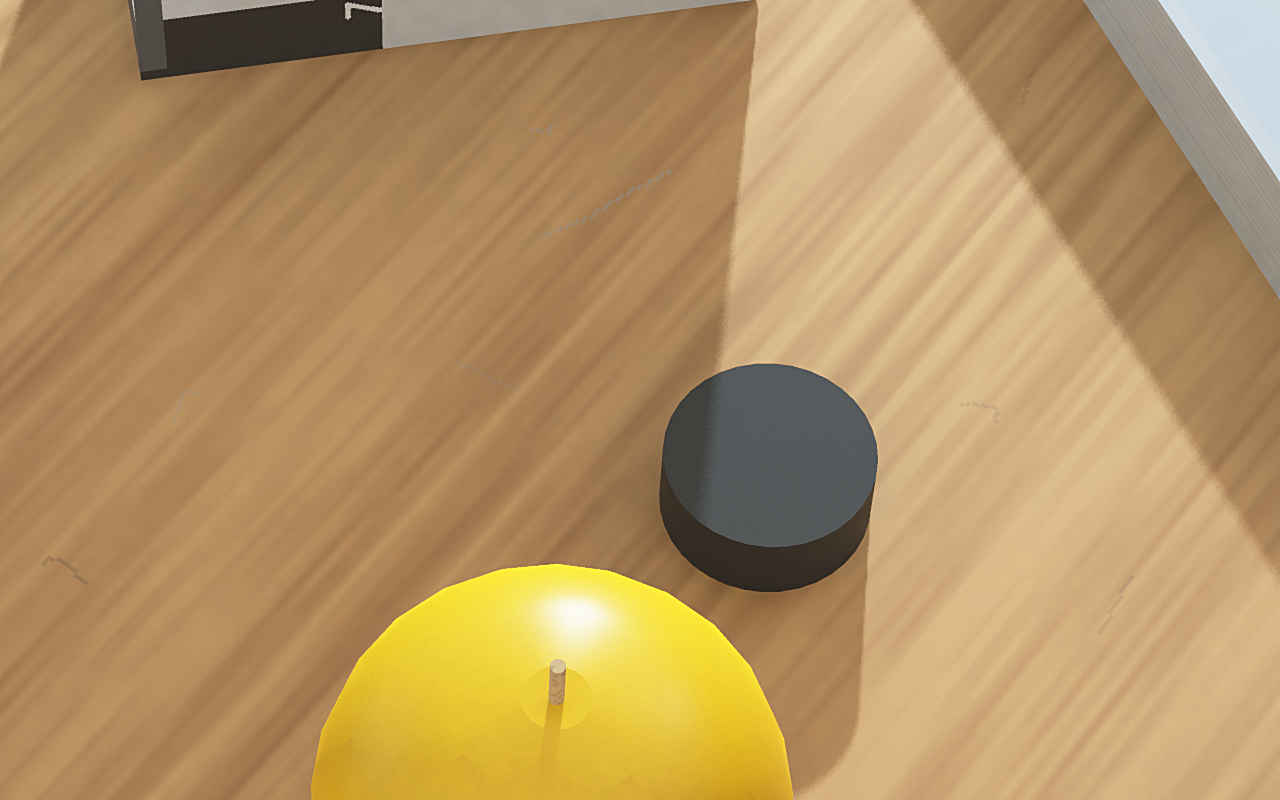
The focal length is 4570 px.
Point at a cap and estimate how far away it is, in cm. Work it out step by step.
Pixel: (767, 477)
Edges: (751, 590), (783, 365)
Span in pixels = sqrt((783 - 751)**2 + (590 - 365)**2) = 227 px
Actual span ~ 4.0 cm
Depth = focal length * actual span / span in pixels = 4570 * 4.0 / 227 = 80.5 cm
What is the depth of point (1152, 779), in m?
0.781
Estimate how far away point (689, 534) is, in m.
0.793
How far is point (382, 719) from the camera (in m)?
0.711
